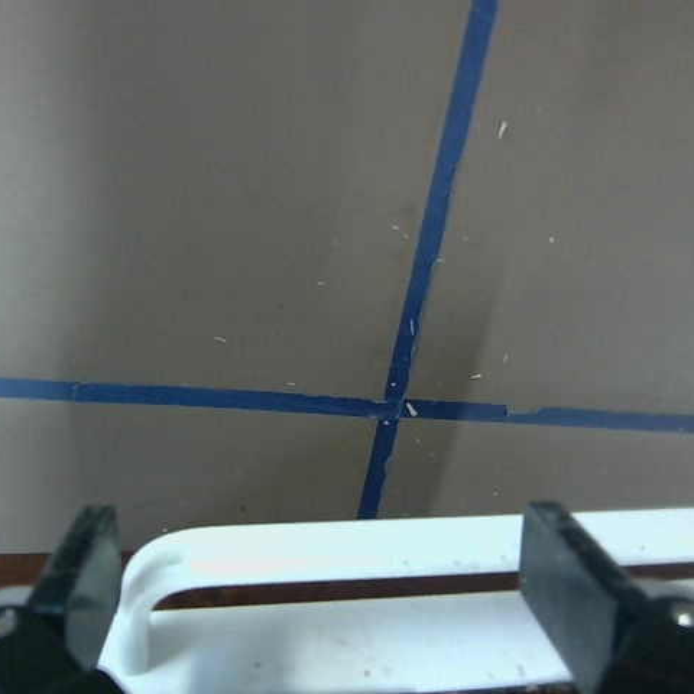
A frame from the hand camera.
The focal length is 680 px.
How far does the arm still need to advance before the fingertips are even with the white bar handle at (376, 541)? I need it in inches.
0.3
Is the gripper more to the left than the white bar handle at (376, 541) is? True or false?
True.
